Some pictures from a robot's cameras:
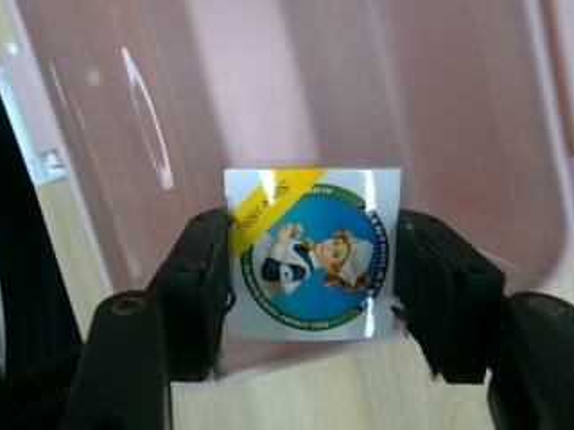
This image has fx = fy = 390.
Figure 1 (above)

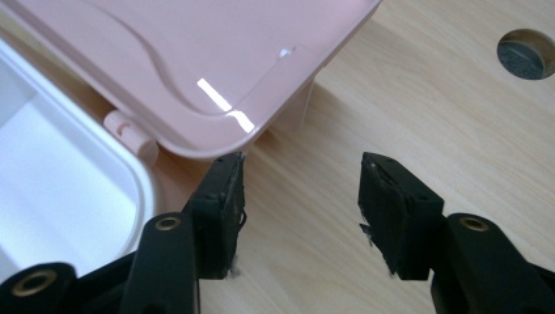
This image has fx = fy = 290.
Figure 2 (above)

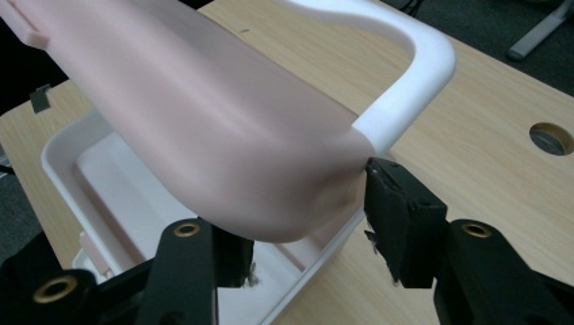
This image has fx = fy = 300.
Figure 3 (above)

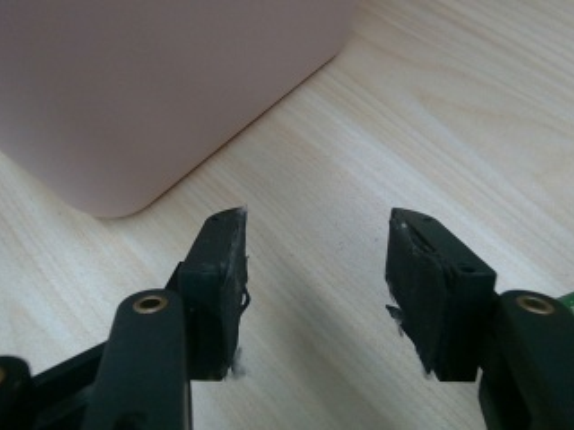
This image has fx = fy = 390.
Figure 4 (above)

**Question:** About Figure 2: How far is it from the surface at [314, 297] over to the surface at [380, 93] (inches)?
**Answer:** 6.7

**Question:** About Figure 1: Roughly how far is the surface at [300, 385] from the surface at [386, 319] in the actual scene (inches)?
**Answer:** 7.8

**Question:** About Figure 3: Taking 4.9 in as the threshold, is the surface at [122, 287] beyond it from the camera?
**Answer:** No.

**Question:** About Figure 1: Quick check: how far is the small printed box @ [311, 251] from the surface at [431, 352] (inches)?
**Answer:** 1.4

